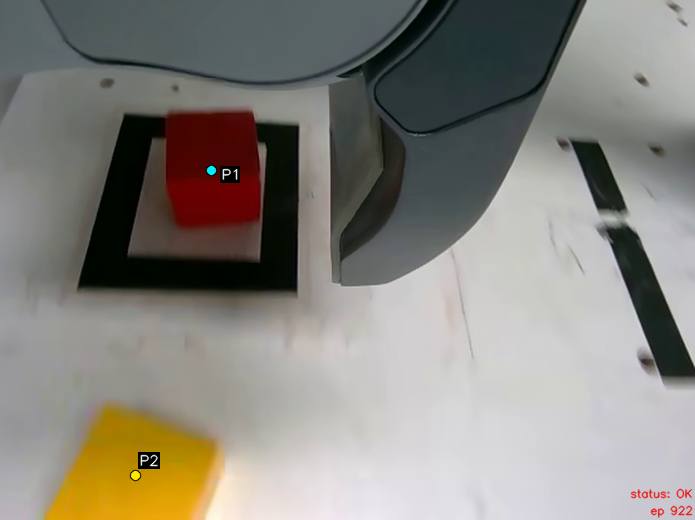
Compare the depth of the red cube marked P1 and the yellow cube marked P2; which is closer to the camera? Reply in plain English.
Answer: Between the red cube marked P1 and the yellow cube marked P2, the one more in the foreground is the yellow cube.
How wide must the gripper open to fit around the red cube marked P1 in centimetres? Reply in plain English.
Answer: The physical width of the red cube marked P1 comes out to 3.9 cm.
